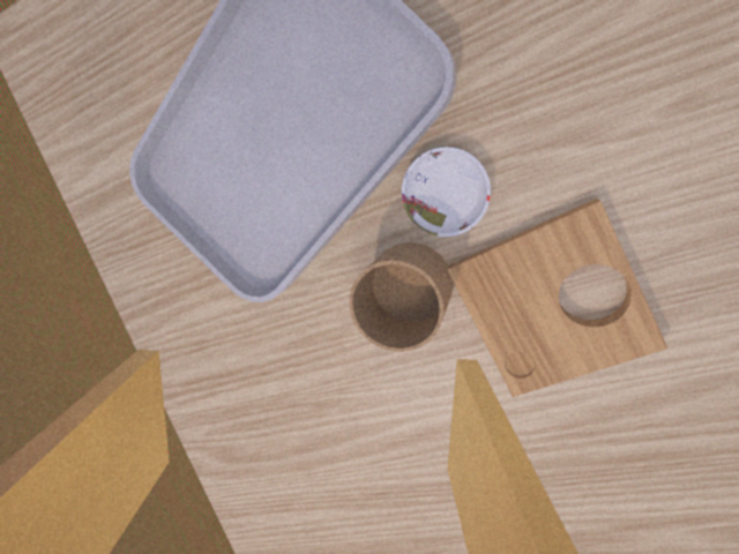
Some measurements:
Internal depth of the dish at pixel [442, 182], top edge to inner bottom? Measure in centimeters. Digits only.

1.0

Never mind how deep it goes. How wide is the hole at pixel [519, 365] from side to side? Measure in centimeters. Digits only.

2.1

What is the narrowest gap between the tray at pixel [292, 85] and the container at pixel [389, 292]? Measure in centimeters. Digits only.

3.6

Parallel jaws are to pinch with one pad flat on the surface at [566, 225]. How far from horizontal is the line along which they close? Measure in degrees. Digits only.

89

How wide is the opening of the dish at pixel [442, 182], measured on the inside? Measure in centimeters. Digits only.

5.6

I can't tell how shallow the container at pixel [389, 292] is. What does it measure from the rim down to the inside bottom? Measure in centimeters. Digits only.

4.8

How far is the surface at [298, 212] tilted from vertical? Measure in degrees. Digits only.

90

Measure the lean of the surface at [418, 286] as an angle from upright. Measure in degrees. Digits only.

90

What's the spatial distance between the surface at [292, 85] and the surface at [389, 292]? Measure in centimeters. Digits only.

16.6

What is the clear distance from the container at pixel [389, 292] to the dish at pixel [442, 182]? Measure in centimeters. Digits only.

1.2

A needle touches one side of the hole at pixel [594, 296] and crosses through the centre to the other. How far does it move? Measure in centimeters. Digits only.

4.4

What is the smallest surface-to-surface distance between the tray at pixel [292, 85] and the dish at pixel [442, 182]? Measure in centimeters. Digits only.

0.9

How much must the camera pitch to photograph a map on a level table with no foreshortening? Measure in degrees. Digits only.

23

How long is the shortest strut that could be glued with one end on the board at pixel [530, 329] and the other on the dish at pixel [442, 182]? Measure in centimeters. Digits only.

1.9

